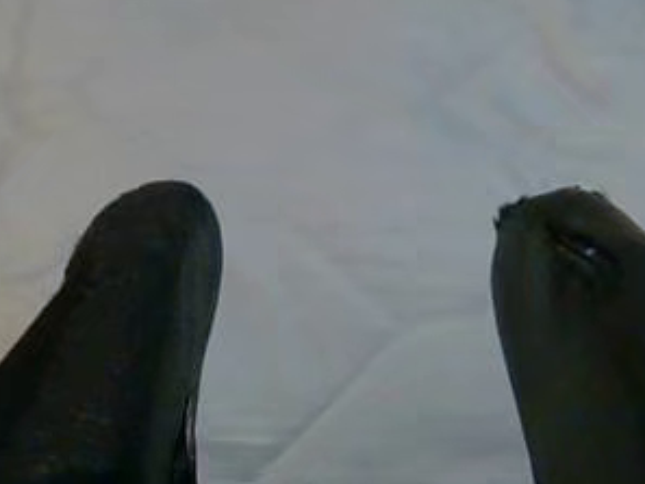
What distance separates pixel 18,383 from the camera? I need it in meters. 0.068 m.
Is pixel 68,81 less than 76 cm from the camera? Yep.
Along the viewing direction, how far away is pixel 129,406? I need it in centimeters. 6.5 cm.
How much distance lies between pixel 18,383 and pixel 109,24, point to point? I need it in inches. 18.8 in.
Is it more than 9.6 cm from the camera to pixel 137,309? Nope.
